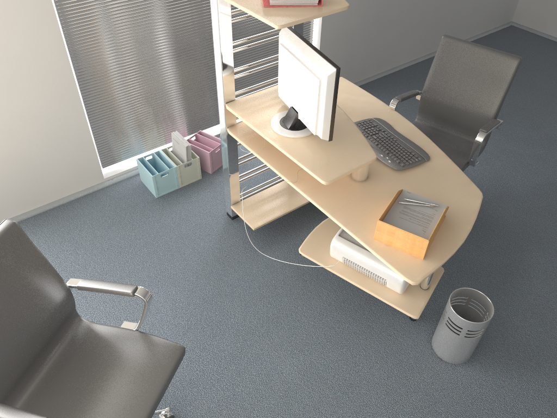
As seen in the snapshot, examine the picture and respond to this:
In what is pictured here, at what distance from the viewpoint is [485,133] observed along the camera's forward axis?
2.66 metres

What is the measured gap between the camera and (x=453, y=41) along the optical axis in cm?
293

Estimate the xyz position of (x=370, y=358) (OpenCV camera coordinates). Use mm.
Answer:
(476, 775, 2504)

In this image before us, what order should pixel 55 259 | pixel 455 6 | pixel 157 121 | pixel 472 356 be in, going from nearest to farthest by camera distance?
pixel 472 356, pixel 55 259, pixel 157 121, pixel 455 6

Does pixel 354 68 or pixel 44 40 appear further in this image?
pixel 354 68

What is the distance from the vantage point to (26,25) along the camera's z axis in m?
2.61

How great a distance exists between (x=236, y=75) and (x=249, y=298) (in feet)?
4.09

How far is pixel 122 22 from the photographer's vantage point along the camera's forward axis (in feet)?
9.81

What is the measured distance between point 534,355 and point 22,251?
97.8 inches

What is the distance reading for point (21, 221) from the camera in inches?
126

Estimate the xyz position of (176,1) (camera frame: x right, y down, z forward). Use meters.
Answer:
(-0.66, -1.34, 3.12)

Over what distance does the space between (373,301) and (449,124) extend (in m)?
1.27

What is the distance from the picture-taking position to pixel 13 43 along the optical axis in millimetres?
2615

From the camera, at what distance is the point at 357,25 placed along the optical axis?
419 cm

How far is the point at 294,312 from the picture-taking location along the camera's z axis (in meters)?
2.71

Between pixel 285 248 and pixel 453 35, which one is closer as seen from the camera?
pixel 285 248

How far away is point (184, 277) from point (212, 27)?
1.41 metres

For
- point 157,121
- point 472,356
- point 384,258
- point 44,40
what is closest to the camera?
point 384,258

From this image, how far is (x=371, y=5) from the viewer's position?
13.6 ft

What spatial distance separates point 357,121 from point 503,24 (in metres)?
4.03

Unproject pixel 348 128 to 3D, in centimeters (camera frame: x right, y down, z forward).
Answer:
(36, -41, 247)

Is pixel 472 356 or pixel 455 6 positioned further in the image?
pixel 455 6

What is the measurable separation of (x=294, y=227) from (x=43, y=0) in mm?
1946
